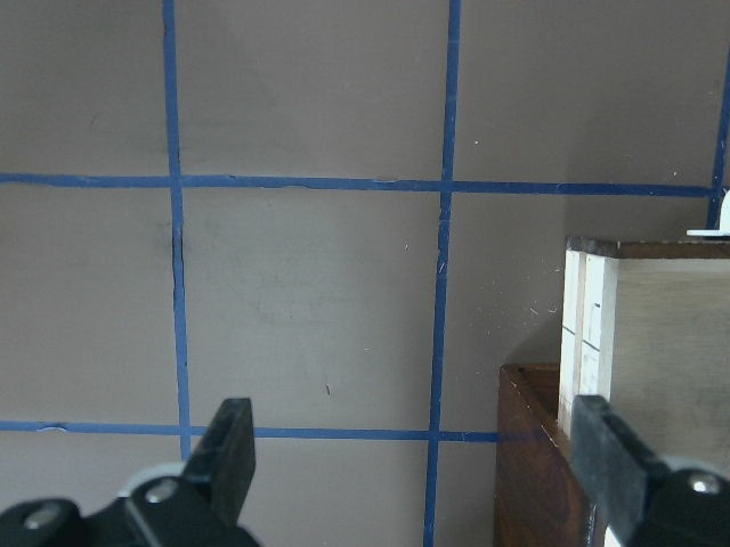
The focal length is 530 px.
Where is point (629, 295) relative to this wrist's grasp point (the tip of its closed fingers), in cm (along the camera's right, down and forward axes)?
(16.0, -2.3, 19.9)

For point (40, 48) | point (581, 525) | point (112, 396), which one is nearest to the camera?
point (581, 525)

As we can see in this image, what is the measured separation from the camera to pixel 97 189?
46.7 cm

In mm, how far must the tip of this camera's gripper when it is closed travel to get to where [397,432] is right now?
364

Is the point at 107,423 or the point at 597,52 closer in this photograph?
the point at 597,52

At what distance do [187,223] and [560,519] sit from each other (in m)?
0.372

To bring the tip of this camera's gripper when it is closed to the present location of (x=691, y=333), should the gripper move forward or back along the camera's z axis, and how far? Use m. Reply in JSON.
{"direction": "forward", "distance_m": 0.201}

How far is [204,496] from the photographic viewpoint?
0.350 feet

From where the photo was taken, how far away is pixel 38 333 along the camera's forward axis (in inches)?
19.26

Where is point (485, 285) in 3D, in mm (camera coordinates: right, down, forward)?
(100, 12, 480)

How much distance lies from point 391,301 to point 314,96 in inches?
7.51

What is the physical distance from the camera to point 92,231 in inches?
18.62

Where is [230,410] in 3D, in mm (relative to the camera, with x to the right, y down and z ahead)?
(-36, 35, 133)

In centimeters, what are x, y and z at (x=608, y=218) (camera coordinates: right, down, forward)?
(20.6, -4.8, 47.0)

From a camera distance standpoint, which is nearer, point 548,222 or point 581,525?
point 581,525

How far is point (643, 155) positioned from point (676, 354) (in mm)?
188

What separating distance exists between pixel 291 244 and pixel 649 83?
1.104 ft

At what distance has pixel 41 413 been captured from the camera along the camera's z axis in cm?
50.3

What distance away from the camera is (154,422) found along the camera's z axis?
1.653ft

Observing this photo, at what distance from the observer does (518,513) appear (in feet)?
1.433

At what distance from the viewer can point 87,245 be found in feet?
1.559

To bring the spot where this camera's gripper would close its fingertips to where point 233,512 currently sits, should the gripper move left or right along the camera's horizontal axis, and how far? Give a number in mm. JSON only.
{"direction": "left", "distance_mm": 44}

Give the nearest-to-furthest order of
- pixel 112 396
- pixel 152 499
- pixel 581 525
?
1. pixel 152 499
2. pixel 581 525
3. pixel 112 396

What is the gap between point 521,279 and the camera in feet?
1.572

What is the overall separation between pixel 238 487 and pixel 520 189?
394mm

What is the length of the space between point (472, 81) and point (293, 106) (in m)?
0.153
